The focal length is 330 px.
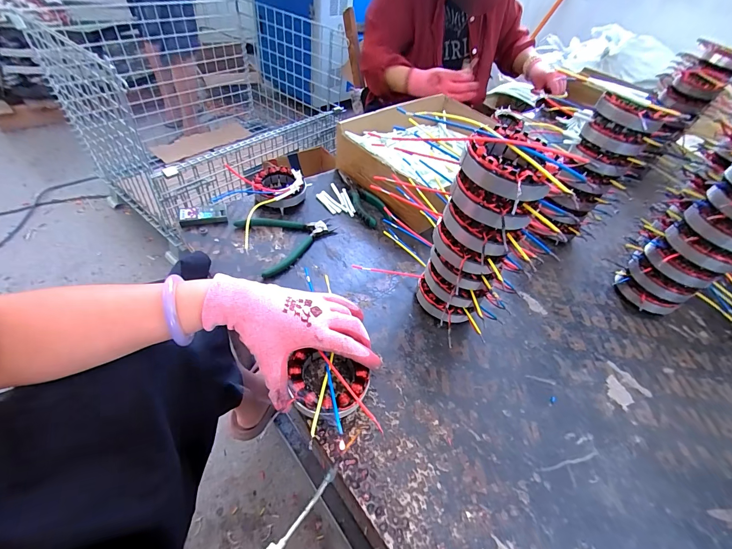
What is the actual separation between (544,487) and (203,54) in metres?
1.82

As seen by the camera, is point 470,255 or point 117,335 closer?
point 117,335

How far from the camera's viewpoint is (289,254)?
1.579 feet

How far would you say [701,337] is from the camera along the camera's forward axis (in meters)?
0.49

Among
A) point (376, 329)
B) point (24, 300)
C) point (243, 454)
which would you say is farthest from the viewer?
point (243, 454)

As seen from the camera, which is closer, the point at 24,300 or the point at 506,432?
the point at 24,300

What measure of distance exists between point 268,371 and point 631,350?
19.13 inches

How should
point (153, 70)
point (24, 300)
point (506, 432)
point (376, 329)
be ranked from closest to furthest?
point (24, 300)
point (506, 432)
point (376, 329)
point (153, 70)

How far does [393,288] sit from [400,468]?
22.7cm

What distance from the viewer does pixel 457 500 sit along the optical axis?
0.31 meters

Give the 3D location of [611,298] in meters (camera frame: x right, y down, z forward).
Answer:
(0.392, 0.038, 0.522)

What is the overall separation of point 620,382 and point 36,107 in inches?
99.93

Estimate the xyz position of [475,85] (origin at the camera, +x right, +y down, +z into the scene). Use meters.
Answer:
(0.257, -0.443, 0.768)

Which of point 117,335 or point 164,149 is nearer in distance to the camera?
point 117,335

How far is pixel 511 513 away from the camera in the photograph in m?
0.31

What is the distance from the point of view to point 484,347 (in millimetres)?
423

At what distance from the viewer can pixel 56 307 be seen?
27.8 centimetres

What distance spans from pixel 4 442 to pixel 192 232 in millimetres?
299

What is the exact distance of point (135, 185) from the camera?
1.14m

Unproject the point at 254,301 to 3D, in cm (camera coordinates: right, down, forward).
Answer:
(-10.6, 2.6, 31.2)

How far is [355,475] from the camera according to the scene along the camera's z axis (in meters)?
0.31

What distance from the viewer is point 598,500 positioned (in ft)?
1.07

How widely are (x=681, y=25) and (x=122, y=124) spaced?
2.14 m
